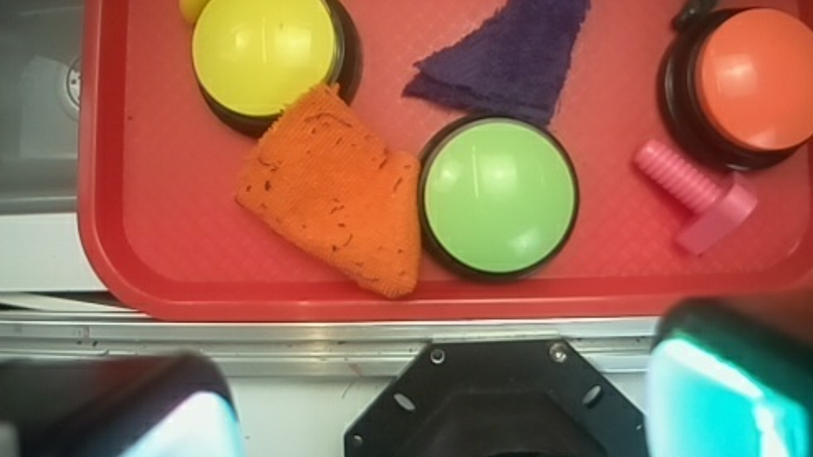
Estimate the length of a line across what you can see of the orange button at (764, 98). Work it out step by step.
Real span ~ 7.0 cm
Opposite edges: (764, 9), (764, 149)
Span in the image = 149 - 9 = 140 px
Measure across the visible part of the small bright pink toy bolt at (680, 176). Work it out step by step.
Real span ~ 5.8 cm
Opposite edges: (651, 141), (727, 232)
Span in the image = sqrt((727 - 651)**2 + (232 - 141)**2) = 119 px
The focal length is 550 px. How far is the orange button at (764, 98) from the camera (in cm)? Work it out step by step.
Depth = focal length * real span / span in the image = 550 * 7.0 / 140 = 27.5 cm
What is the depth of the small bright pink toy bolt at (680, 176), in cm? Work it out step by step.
Depth = focal length * real span / span in the image = 550 * 5.8 / 119 = 26.8 cm
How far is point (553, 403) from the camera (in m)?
0.261
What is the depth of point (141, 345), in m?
0.284
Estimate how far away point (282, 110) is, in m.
0.256
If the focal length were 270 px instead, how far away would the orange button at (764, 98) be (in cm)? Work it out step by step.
Depth = focal length * real span / span in the image = 270 * 7.0 / 140 = 13.5 cm
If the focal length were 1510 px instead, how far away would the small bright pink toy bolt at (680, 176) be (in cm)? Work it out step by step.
Depth = focal length * real span / span in the image = 1510 * 5.8 / 119 = 73.6 cm
